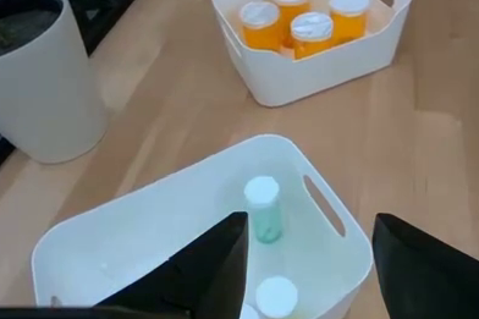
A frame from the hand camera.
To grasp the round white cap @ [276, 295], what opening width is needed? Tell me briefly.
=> About 1.0 inches.
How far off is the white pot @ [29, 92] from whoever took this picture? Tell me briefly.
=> Maybe 13.5 inches.
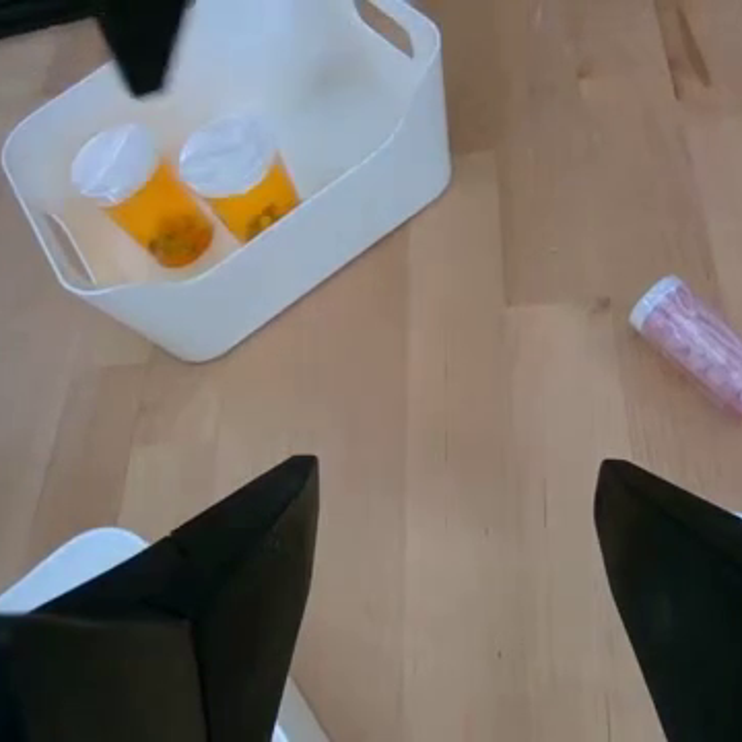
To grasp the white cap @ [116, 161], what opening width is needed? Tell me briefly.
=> About 1.8 inches.
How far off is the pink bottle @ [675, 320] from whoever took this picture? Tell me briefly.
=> Maybe 10.7 inches.
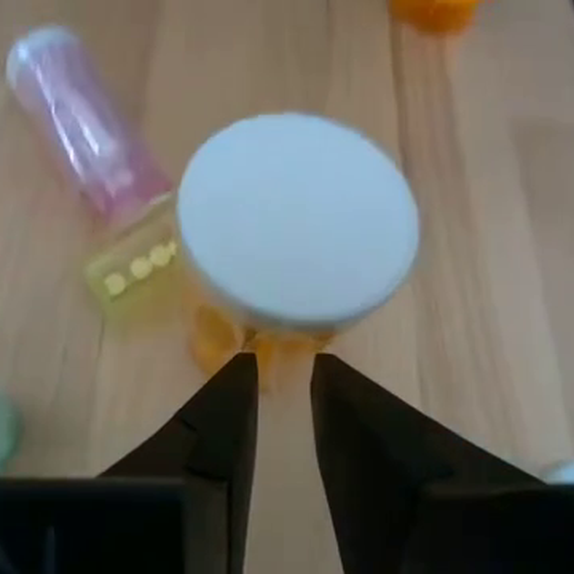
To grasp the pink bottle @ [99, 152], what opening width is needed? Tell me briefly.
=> About 0.9 inches.
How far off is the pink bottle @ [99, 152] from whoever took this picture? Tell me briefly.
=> Maybe 6.2 inches.
